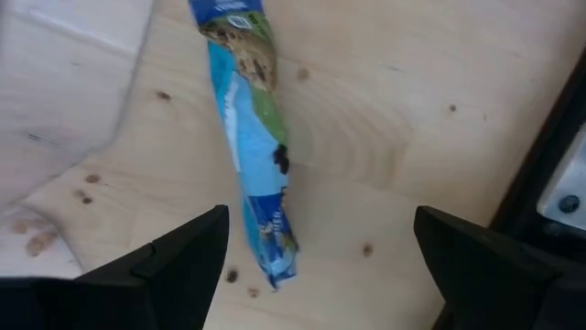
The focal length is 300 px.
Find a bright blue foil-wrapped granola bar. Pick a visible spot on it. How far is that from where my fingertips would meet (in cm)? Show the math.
Where the fingertips would meet: at (323, 217), depth ≈ 10.9 cm
Bright blue foil-wrapped granola bar: at (231, 19), depth ≈ 11.6 cm
Forward = object depth − fingertip depth = 11.6 − 10.9 = 0.7 cm
Right of the fingertips ≈ -3.5 cm
Down from the fingertips ≈ -7.6 cm
Distance = √(forward² + right² + down²) = √(0.7² + (-3.5)² + (-7.6)²) = 8.4 cm
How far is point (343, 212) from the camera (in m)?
0.162
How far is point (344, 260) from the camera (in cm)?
17.0
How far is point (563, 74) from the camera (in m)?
0.147
